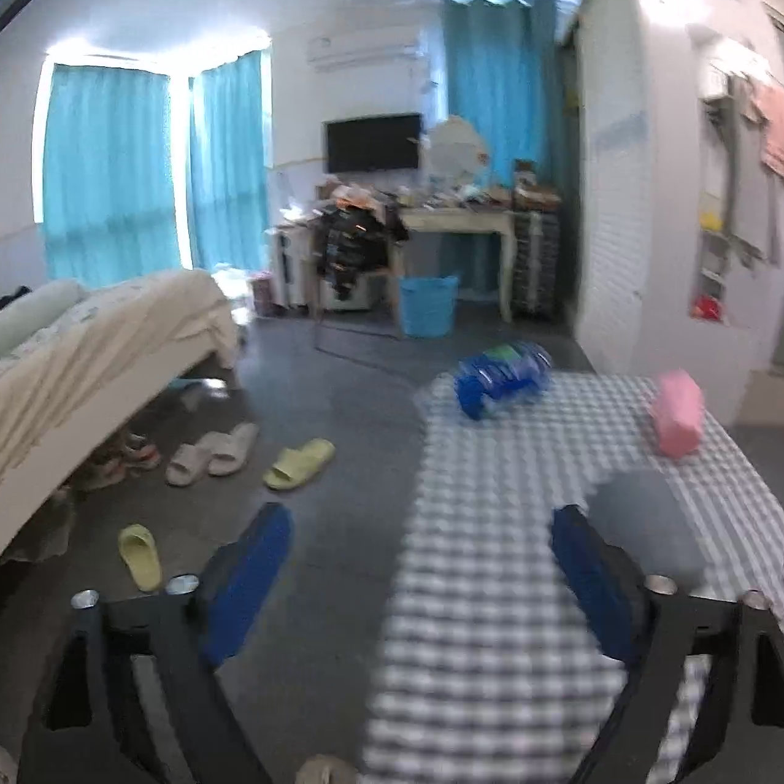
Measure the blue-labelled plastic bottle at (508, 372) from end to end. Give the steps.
Physical span ≈ 12.0 cm
Opposite edges: (457, 395), (549, 355)
Apparent span = √((549 - 457)² + (395 - 355)²) = 100 px
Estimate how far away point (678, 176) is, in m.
0.840
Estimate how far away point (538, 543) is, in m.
0.275
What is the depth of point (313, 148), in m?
2.309
